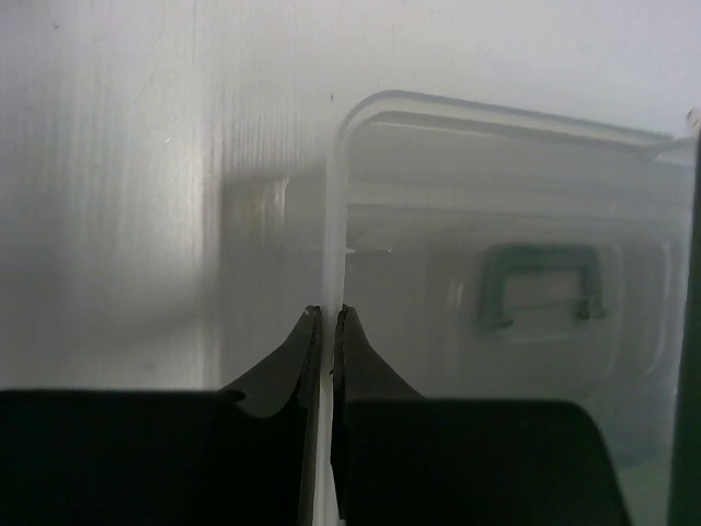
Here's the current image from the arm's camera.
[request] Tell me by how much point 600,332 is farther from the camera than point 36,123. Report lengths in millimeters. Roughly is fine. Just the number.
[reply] 149
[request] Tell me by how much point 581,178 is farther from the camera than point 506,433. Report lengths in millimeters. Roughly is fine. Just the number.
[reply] 284
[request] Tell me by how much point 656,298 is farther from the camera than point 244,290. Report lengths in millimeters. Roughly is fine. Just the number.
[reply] 129
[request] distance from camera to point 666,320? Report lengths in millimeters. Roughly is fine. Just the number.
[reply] 364
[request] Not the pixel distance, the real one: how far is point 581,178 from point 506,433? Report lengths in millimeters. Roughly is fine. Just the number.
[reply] 336
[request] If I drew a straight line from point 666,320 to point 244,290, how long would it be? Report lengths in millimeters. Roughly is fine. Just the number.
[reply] 356
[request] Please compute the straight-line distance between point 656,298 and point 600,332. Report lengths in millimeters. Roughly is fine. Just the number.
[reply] 70
